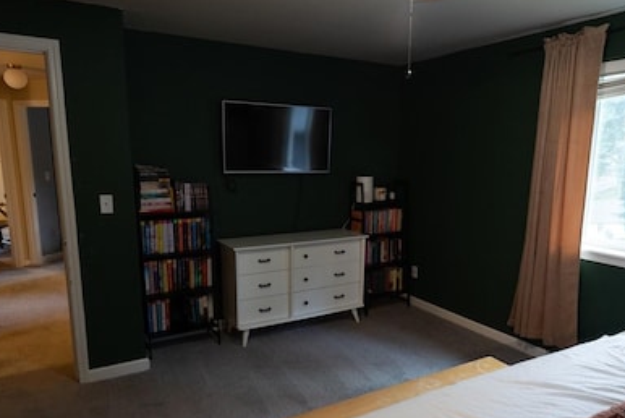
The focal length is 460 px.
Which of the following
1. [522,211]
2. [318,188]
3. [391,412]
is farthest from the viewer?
[318,188]

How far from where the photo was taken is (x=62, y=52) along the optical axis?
8.86 ft

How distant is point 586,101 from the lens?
274cm

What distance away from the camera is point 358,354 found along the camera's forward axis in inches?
128

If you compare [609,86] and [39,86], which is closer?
[609,86]

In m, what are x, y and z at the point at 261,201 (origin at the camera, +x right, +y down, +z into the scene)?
(-0.42, -0.05, 3.96)

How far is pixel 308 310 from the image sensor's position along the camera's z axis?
368cm

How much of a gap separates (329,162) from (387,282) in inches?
49.2

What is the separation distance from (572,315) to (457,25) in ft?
6.68

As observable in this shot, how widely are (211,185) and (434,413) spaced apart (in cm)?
286

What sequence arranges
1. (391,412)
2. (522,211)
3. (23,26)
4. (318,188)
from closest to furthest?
(391,412) < (23,26) < (522,211) < (318,188)

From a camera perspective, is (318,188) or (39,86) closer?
(318,188)

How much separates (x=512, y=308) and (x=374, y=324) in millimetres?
1125

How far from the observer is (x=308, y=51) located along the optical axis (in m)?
3.89

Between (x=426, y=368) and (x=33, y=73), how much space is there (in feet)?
17.8

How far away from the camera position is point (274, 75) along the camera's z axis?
389 cm

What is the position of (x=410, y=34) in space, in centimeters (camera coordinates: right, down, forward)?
(70, -122, 329)

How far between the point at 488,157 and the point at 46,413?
3.36 m

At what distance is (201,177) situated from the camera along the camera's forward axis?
3724 mm

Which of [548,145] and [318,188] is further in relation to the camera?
[318,188]

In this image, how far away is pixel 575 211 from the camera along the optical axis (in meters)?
2.82

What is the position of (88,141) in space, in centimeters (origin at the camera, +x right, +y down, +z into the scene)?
(-130, -38, 281)

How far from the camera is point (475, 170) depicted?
12.0ft
